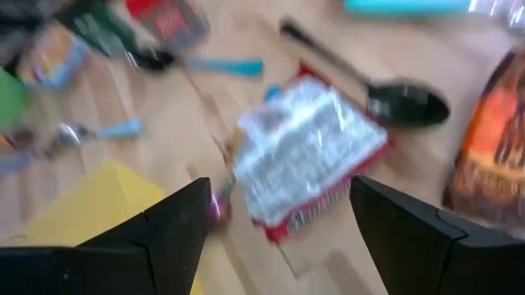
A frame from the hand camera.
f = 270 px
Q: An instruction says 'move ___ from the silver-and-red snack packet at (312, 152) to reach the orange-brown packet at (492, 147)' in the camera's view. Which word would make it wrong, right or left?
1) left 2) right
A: 1
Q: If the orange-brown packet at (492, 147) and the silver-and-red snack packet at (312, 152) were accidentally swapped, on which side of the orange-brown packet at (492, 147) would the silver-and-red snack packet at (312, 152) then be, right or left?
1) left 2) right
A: 2
